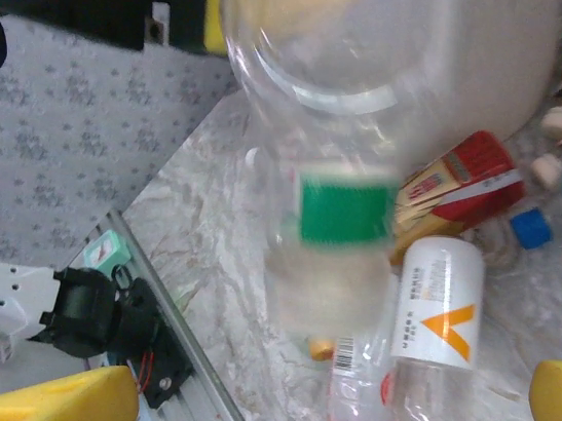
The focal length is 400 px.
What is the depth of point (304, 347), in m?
0.421
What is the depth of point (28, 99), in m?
0.585
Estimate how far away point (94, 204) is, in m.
0.722
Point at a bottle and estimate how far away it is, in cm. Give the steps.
Location: (442, 289)
Endpoints: (393, 355), (473, 365)
Span in the image = √((473 - 393)² + (365 - 355)²) = 81 px
Real span ≈ 5.9 cm
Depth = focal length · real span / span in the image = 400 · 5.9 / 81 = 29.1 cm
